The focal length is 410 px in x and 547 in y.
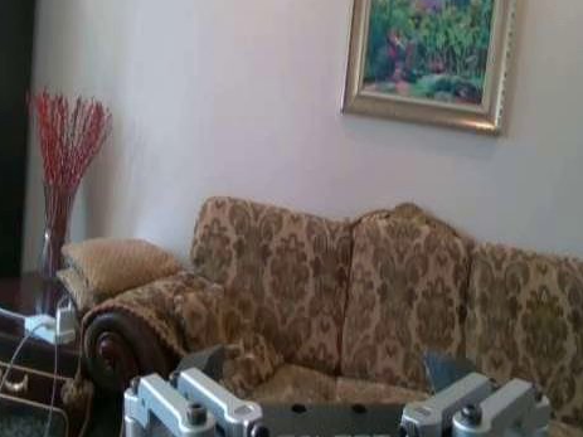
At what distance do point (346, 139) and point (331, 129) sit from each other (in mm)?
90

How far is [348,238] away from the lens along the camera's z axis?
1.922 m

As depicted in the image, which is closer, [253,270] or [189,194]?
[253,270]

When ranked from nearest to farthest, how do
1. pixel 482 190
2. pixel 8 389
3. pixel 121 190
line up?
pixel 8 389
pixel 482 190
pixel 121 190

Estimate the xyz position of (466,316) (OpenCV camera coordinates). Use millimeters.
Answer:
(781, 327, 1800)

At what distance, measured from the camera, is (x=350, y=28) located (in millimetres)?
2132

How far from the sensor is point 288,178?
221.0cm

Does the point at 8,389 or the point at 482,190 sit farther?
the point at 482,190

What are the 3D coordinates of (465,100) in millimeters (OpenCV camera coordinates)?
(887, -453, 2066)

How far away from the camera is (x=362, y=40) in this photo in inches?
83.88

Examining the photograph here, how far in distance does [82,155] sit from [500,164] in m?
2.197

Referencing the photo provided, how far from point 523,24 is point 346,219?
44.93 inches

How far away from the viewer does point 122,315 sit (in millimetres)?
1378

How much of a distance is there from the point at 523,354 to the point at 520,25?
1210mm

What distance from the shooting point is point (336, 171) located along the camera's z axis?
7.137 feet

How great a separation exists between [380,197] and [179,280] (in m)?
1.060

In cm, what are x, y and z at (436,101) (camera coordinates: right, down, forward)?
(74.6, -45.2, 208.8)

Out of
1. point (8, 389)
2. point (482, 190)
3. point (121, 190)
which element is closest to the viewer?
point (8, 389)

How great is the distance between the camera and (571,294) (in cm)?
171.6

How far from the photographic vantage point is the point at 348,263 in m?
1.899

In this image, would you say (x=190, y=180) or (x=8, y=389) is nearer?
(x=8, y=389)

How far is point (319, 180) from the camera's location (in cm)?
218.9

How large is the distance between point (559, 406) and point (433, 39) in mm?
1378
